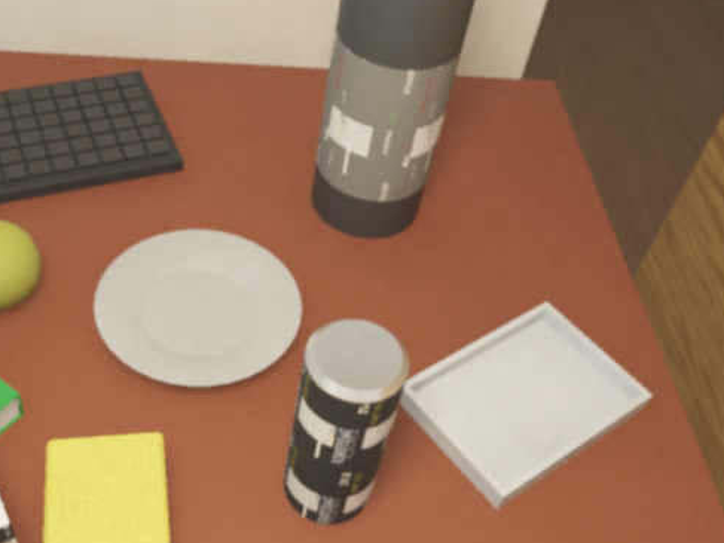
Is point (671,136) less than 500 cm away from where the picture was taken? (yes/no)
Yes.
Is the can at (342,418) less than 20 cm away from where the picture was taken? (yes/no)
No.
Is the tray at (522,402) less than 100 cm away from where the picture was taken? (yes/no)
Yes.
